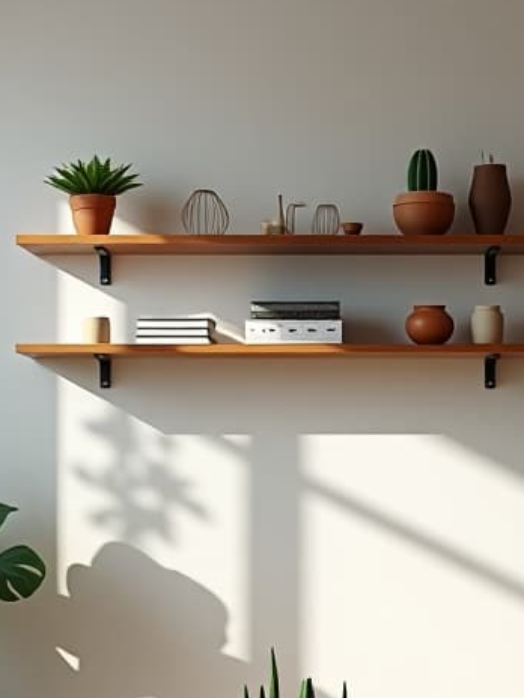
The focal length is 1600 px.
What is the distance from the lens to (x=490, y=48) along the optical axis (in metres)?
5.20

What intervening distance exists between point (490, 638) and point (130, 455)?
1.29m

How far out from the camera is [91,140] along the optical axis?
5.19 metres

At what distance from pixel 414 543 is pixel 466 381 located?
0.55 m

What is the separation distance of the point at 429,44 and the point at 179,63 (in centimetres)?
80

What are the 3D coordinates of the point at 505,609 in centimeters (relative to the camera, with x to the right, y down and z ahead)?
(78, 84, 506)

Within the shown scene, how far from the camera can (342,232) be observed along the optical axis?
199 inches

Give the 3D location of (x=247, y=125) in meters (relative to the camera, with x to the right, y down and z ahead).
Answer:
(-0.05, -0.71, 5.17)

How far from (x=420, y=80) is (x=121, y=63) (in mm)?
958

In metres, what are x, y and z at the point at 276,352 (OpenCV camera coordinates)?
(0.04, 0.01, 4.92)

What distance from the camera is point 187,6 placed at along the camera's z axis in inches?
205

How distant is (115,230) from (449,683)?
180 cm

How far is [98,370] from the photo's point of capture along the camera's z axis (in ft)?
16.9

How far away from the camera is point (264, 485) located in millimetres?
5107

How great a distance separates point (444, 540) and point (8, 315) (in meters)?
1.57

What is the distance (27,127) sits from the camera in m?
5.20

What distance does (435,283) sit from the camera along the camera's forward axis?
5139mm

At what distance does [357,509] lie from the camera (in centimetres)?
509
